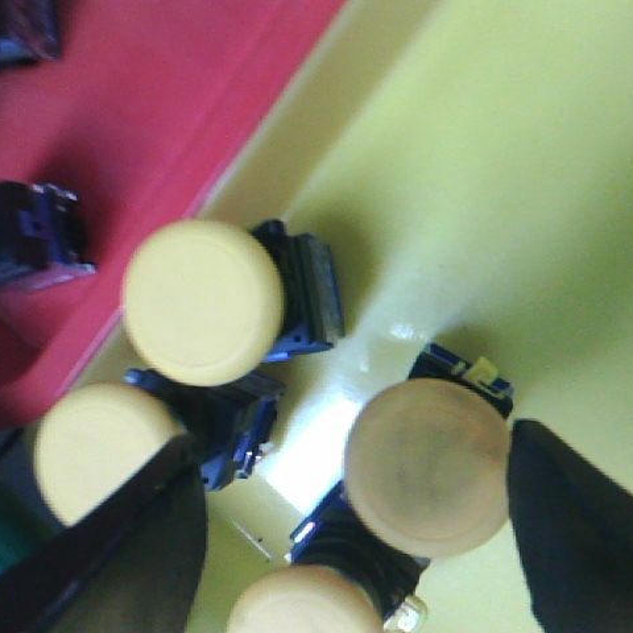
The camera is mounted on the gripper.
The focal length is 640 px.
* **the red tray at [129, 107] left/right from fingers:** left by 80 mm
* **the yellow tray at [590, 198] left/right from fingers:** right by 72 mm
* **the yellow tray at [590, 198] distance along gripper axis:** 98 mm
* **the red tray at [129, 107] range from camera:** 232 mm
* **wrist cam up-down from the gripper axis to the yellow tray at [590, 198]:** up by 31 mm
